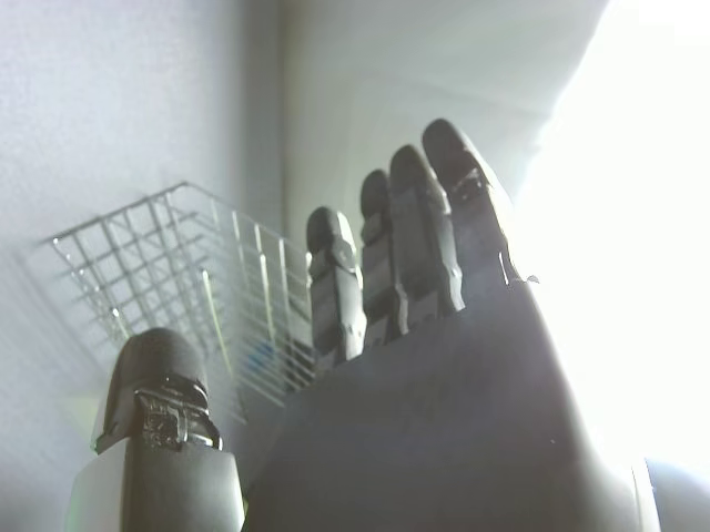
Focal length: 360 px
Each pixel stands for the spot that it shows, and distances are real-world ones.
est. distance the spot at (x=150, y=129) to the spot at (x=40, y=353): 20 centimetres.
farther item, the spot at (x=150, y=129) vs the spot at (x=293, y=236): The spot at (x=293, y=236).
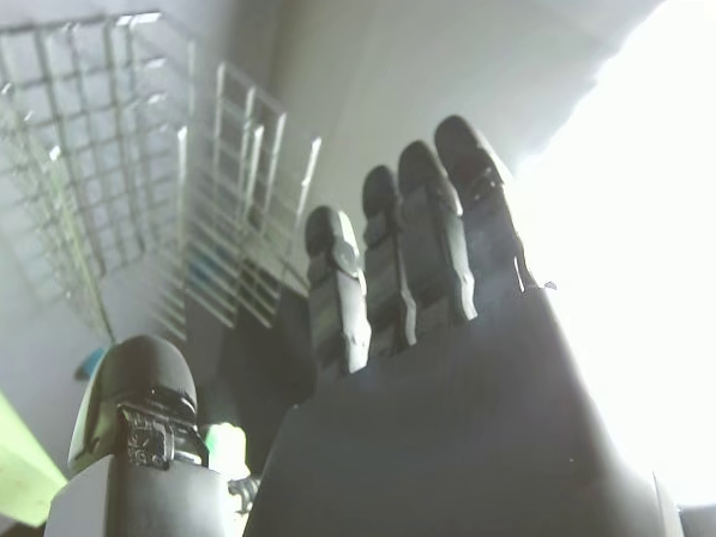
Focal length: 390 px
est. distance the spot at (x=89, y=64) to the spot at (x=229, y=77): 12 centimetres.
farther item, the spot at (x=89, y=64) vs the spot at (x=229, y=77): The spot at (x=229, y=77).
